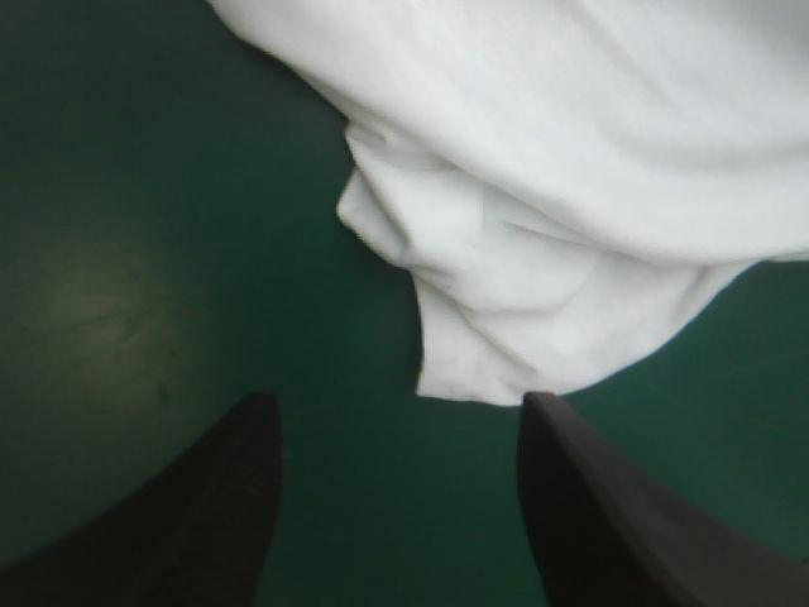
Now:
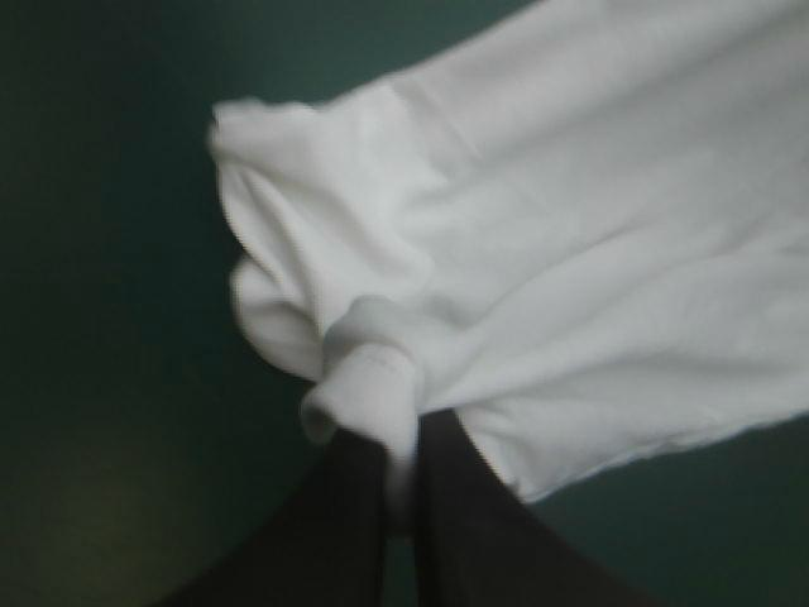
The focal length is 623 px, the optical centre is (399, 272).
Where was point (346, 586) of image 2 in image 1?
on the gripper
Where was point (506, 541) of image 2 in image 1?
on the gripper
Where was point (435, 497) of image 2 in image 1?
on the gripper
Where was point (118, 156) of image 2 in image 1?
out of view
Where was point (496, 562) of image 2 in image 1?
on the gripper
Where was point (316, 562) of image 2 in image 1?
on the gripper
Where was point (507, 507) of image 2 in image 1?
on the gripper
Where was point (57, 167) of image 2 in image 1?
out of view
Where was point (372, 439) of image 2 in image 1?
on the gripper
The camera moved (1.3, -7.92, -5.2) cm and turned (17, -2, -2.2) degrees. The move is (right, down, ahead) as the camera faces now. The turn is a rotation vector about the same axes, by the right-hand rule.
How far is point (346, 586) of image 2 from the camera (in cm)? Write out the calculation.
In image 1: it moves with the camera, so can't triangulate
Estimated depth ≈ 6.1 cm
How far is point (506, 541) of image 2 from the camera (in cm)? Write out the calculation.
In image 1: it moves with the camera, so can't triangulate
Estimated depth ≈ 7.0 cm
